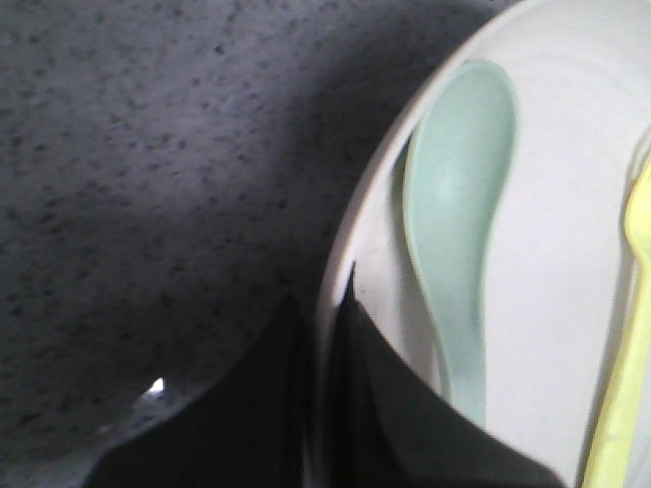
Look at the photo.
[request] I wonder if point (222, 378) is further away from the camera than point (307, 90). (Y/N)
[reply] N
[request] Need to know the nearer one: point (628, 64) or point (258, 408).
[reply] point (258, 408)
[request] How far back from the lens is point (237, 248)? No need to be exact.
[reply] 6 inches
[request] Estimate the true distance between point (222, 378) and point (628, 64). No need to be exact.
[reply] 8 inches
[request] Can you tell how far point (30, 103) is from the camera? No need to be exact.
[reply] 5 inches
